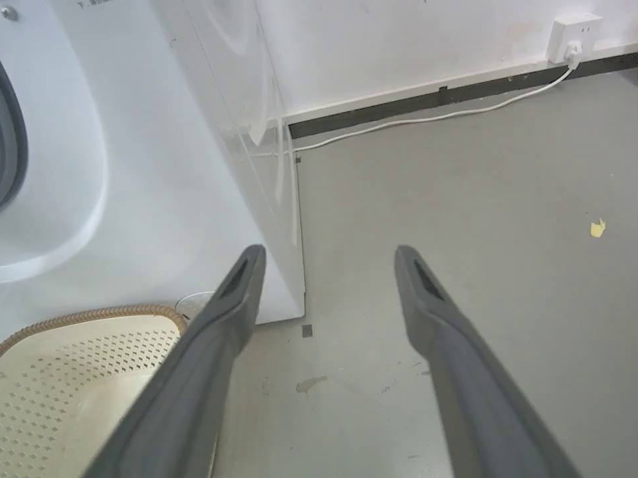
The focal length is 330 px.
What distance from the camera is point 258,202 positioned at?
336 mm

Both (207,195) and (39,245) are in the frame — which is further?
(39,245)

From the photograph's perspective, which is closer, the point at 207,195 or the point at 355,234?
the point at 207,195

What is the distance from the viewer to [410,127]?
80.0 centimetres

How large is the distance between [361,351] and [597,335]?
0.33 metres

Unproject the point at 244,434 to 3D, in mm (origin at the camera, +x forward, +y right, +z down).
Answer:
(440, -102, 267)

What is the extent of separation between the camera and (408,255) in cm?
10.3

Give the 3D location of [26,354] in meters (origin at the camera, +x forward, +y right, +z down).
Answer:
(0.431, -0.402, 0.159)

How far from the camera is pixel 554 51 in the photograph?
732 mm

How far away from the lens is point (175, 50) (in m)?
0.20

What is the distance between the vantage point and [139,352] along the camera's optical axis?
1.576ft

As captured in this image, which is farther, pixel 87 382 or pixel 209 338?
pixel 87 382

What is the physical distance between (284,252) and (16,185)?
11.10 inches

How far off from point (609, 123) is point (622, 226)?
1.004 feet

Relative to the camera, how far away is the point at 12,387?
0.42 m

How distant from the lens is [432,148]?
0.74 m

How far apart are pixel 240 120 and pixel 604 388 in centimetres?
54.4
